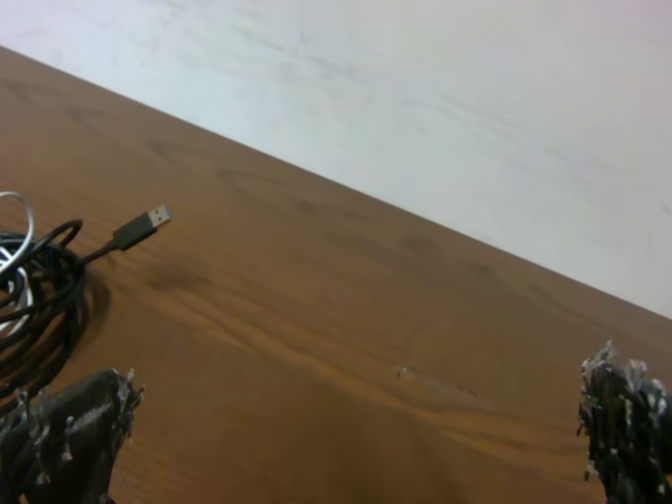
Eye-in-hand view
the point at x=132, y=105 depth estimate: 630 mm
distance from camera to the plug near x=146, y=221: 293 mm
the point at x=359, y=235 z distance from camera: 518 mm
